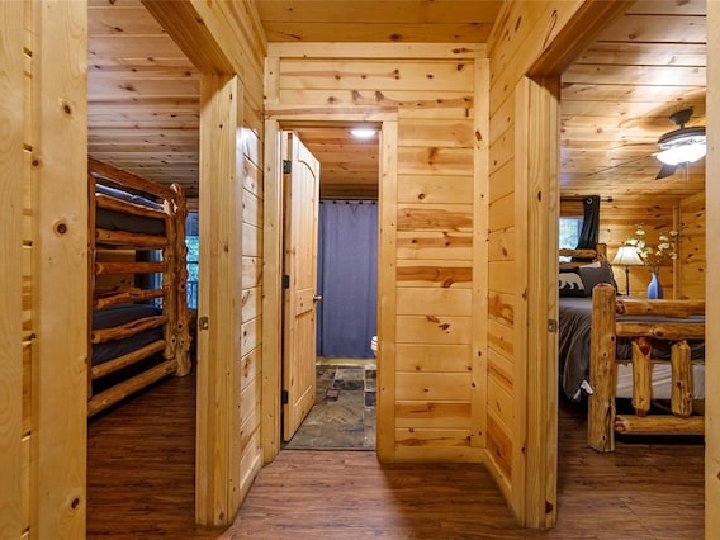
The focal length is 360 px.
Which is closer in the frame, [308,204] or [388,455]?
[388,455]

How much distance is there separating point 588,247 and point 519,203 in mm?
4209

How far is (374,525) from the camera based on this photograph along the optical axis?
159 cm

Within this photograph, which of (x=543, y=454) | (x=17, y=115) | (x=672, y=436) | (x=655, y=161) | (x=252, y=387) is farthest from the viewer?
(x=655, y=161)

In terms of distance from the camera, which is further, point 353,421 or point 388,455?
point 353,421

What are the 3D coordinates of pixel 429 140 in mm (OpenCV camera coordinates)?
(410, -772, 2111)

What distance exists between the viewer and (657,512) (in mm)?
1701

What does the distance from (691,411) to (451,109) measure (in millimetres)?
2518

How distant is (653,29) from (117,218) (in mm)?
3946

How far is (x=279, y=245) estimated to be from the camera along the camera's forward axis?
7.08ft

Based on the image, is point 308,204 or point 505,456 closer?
point 505,456

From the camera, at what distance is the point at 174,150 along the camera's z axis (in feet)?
12.9

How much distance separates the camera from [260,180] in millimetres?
2043

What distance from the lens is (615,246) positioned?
519 centimetres

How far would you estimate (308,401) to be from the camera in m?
2.83

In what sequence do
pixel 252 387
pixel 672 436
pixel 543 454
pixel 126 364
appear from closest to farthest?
pixel 543 454
pixel 252 387
pixel 672 436
pixel 126 364

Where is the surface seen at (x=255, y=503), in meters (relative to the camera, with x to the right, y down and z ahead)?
(-0.51, 1.13, 1.73)

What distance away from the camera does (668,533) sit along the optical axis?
1.58 metres

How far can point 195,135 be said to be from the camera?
11.6ft

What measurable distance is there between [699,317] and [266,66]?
3292mm

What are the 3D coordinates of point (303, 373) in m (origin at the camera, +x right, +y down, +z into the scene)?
(-0.43, 0.79, 2.73)

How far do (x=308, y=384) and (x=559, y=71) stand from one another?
2565 mm

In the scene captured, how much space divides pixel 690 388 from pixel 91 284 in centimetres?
412
